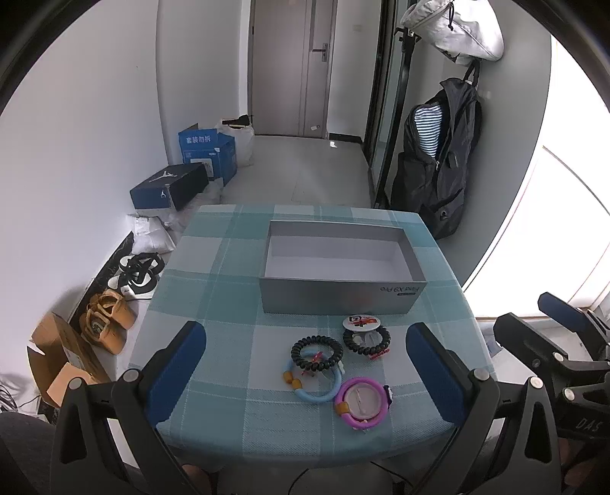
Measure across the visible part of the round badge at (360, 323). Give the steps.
Actual size ≈ 4.2 cm
Edge pixels: (342, 323), (380, 323)
Size in the image = 380 - 342 = 38 px
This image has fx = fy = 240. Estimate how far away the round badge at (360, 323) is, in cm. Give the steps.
Depth = focal length * actual size / size in the image = 240 * 4.2 / 38 = 26.5 cm
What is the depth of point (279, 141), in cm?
214.3
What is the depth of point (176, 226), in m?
0.97
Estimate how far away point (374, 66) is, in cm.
163.5
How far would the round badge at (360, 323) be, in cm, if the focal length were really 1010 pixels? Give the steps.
Depth = focal length * actual size / size in the image = 1010 * 4.2 / 38 = 111.6 cm
